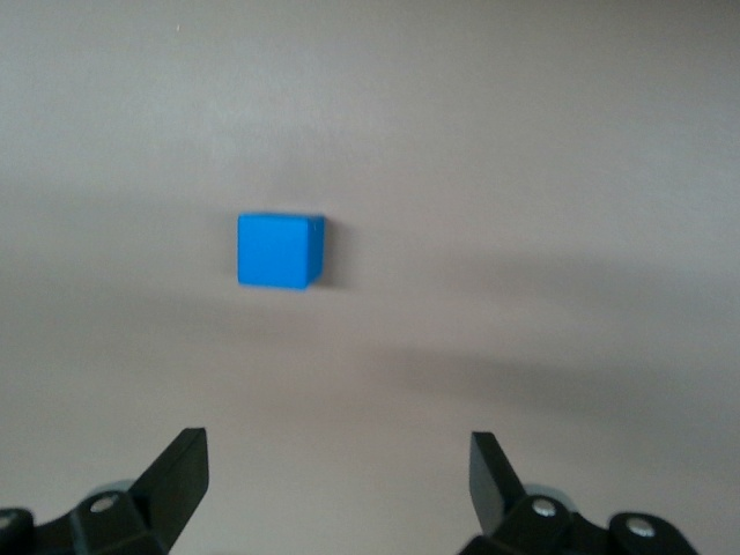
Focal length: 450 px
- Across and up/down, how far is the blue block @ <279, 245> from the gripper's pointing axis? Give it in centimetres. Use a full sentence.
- To center the blue block @ <279, 245> on the tool axis, the gripper moves 5.0 centimetres left and 6.6 centimetres up.
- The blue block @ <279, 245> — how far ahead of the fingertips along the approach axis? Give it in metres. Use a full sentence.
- The approach depth from the fingertips to the blue block @ <279, 245> is about 0.142 metres.
